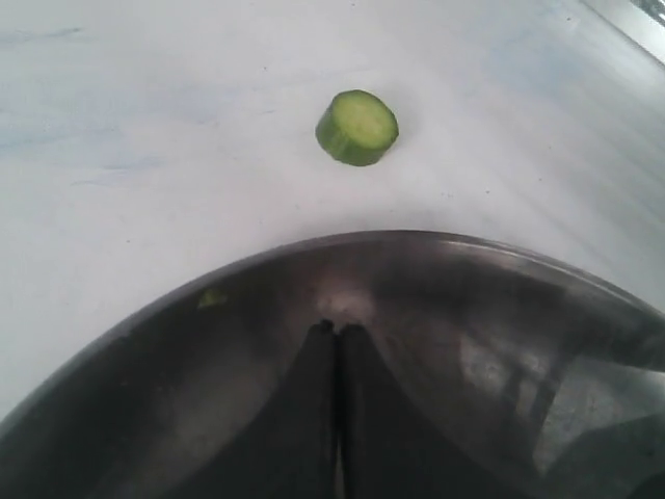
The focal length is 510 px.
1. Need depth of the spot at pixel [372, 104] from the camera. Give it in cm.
Depth: 19 centimeters.
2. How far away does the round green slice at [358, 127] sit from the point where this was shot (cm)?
18 centimeters from the camera.
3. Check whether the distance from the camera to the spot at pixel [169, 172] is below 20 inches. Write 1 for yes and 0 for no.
1
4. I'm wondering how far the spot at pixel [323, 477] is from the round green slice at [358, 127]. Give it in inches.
Just about 5 inches.
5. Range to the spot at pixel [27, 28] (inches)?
7 inches or so.
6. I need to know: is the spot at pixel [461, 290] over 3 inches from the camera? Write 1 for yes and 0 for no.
1
